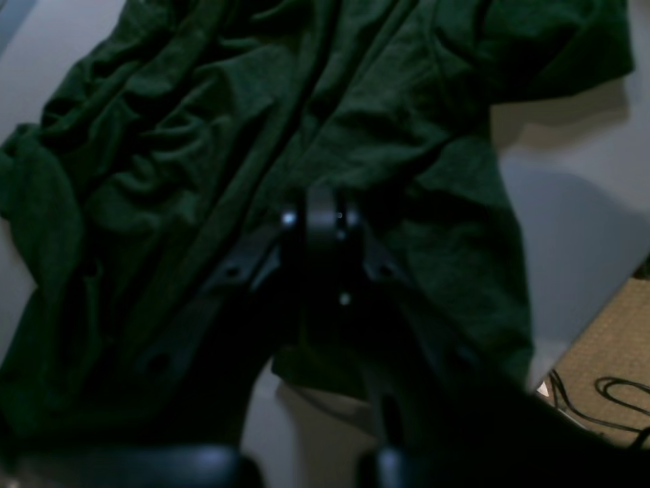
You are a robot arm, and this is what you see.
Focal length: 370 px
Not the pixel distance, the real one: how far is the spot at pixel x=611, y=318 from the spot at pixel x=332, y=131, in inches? 30.3 inches
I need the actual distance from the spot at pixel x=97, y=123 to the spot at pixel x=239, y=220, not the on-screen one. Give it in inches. 6.4 inches
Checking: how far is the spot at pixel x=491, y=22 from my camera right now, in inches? 7.6 inches
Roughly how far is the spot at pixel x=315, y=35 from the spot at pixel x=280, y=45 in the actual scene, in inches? 1.2 inches
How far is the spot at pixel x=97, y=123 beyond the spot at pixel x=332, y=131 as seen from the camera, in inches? 2.8 inches
